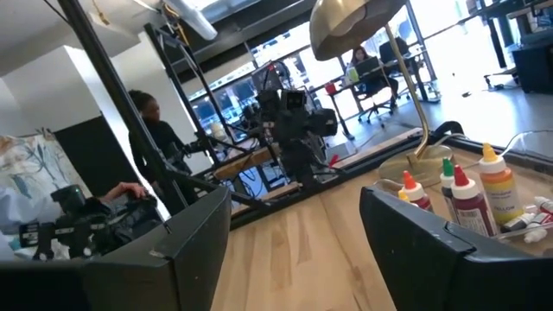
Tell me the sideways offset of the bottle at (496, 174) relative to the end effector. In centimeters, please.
right by 27.9
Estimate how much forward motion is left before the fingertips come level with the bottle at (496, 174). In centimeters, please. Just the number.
23.8
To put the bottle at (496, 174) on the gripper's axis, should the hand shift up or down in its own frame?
down
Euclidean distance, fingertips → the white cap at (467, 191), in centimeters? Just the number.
32.3
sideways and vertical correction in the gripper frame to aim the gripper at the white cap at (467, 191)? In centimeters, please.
right by 22.4; down by 10.5
